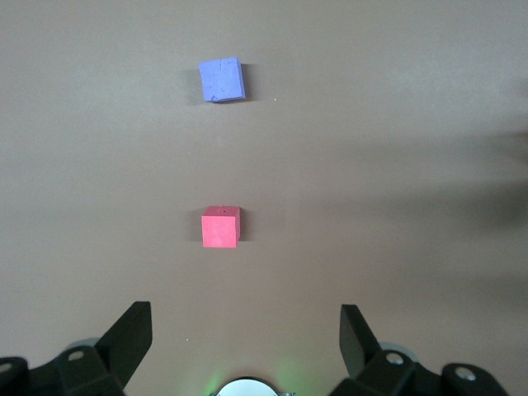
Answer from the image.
Do you agree or disagree: the gripper isn't to the right of the pinkish-red cube at (220, 220) in the wrist camera image.
Answer:
disagree
Viewing the camera frame correctly, on which side of the gripper is the pinkish-red cube at (220, 220), right or left?
Answer:
left
Sorting by position in the frame with the lowest in the image listed first, which of the pinkish-red cube at (220, 220) or the purple-blue cube at (223, 82) comes first?
Answer:
the pinkish-red cube
